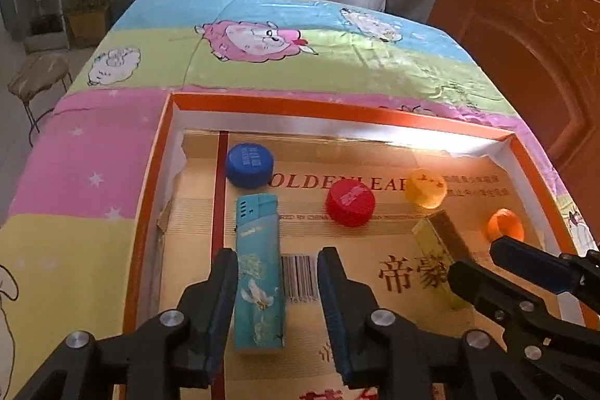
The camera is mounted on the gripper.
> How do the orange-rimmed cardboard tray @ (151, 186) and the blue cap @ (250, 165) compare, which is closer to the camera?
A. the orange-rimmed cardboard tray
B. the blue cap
A
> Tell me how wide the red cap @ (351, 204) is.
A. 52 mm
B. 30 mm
B
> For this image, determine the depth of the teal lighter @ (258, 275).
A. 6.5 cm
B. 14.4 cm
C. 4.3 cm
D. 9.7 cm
B
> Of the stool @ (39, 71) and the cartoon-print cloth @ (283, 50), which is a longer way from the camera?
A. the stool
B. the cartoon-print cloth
A
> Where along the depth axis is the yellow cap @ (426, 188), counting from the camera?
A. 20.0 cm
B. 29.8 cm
A
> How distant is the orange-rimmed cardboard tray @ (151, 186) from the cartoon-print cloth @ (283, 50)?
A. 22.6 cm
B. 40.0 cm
A
